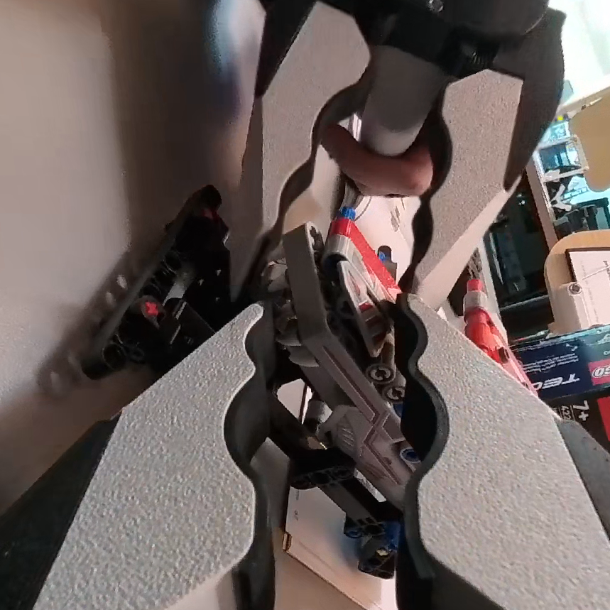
| point [528, 251] observed depth | 207.4 cm. |
| deeper of point [285, 582] and point [219, 569] | Point [285, 582]. |
| estimated depth of point [467, 89] | 19.0 cm. |
